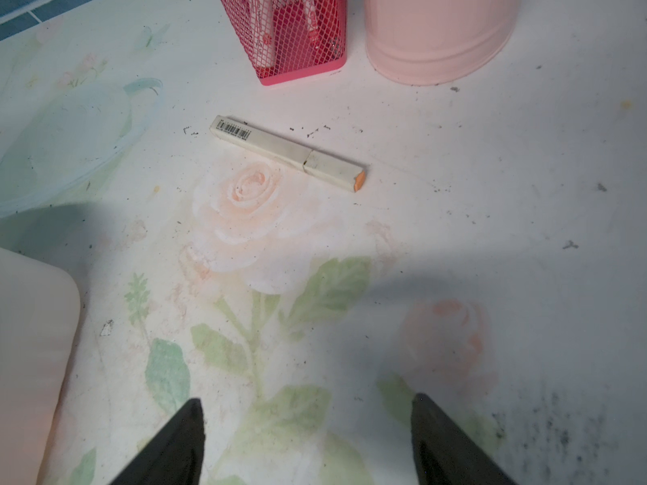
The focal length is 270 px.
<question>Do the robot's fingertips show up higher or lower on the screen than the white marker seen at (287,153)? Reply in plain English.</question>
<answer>In the frame, the robot's fingertips appear lower than the white marker seen at (287,153).</answer>
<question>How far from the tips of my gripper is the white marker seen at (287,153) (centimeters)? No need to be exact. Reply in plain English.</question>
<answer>Approximately 15 cm.</answer>
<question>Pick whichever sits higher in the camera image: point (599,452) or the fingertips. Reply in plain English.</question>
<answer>In the camera image, the fingertips appear higher than point (599,452).</answer>
